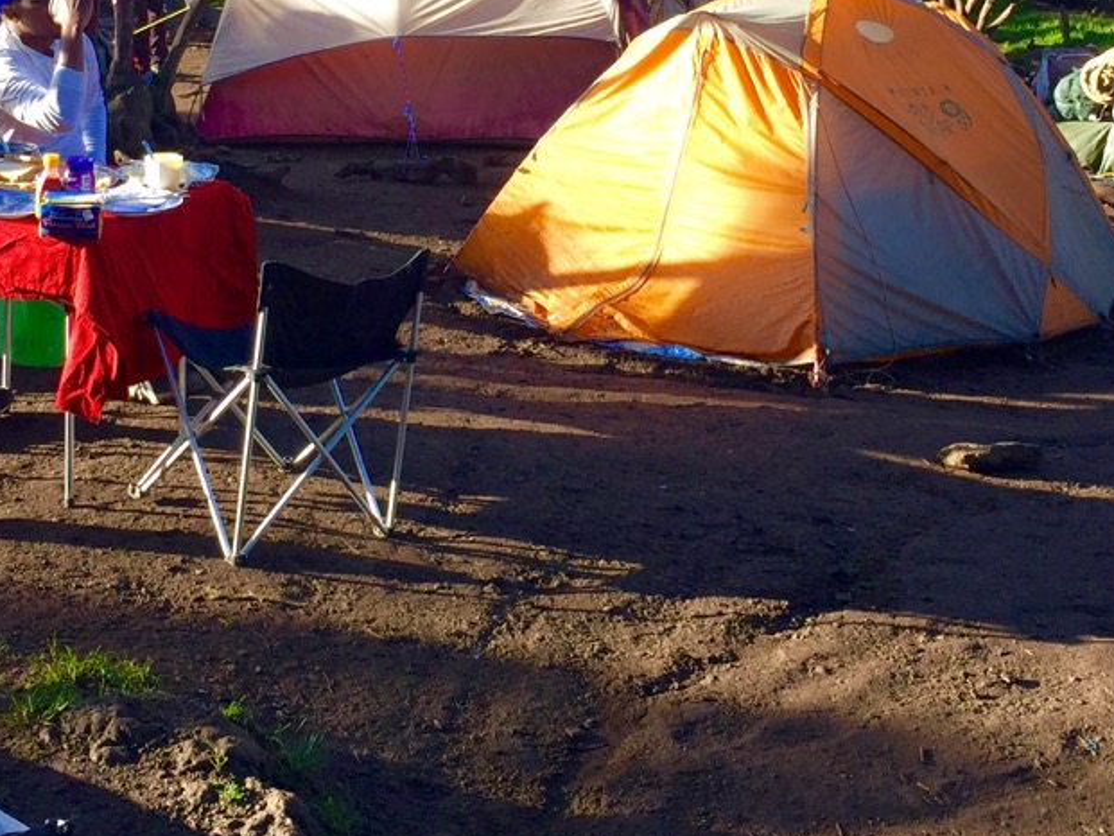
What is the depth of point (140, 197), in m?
5.422
